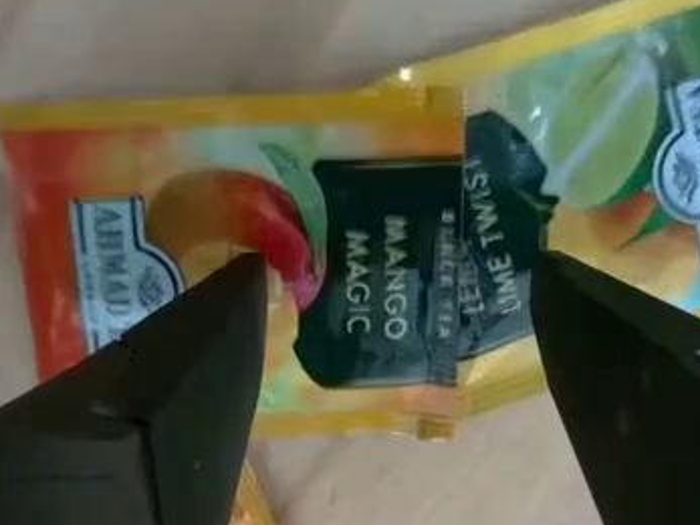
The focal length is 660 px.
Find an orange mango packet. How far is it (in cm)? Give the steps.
Location: (307, 178)
Opposite edges: (23, 262), (454, 262)
Size in the image = 454 - 23 = 431 px
Actual size ≈ 7.4 cm
Distance from the camera = focal length · actual size / size in the image = 660 · 7.4 / 431 = 11.3 cm
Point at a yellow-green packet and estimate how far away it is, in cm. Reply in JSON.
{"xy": [630, 162], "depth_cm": 11.4}
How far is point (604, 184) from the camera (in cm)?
11.4
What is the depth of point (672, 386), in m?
0.07
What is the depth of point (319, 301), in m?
0.11
